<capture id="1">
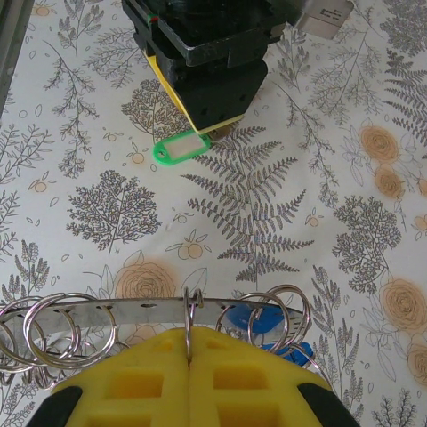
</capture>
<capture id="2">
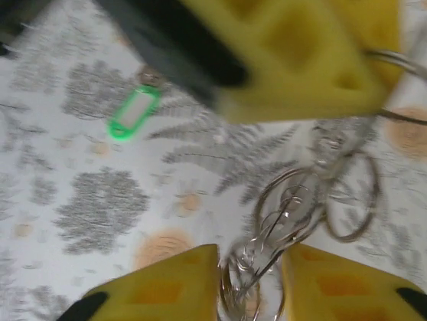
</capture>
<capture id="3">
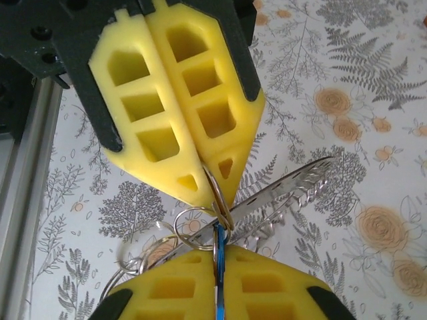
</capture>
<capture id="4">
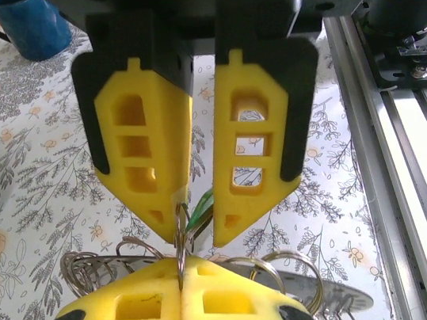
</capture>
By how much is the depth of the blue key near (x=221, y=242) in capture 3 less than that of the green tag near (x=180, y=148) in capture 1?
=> 18 cm
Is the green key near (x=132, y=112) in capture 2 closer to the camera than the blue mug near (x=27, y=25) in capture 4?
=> yep
